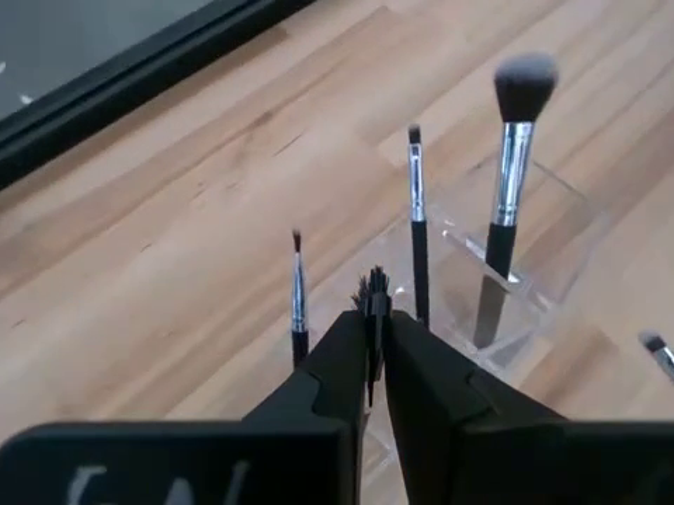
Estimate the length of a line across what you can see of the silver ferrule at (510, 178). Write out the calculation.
Real size ≈ 4.3 cm
Opposite edges: (504, 225), (519, 123)
Apparent size = √((519 - 504)² + (225 - 123)²) = 103 px
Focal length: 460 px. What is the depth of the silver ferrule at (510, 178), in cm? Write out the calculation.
Distance from the camera = focal length × real size / apparent size = 460 × 4.3 / 103 = 19.2 cm
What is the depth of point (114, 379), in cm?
23.9
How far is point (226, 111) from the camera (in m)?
0.31
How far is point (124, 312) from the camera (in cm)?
25.3
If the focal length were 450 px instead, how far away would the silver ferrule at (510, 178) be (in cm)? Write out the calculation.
Distance from the camera = focal length × real size / apparent size = 450 × 4.3 / 103 = 18.8 cm
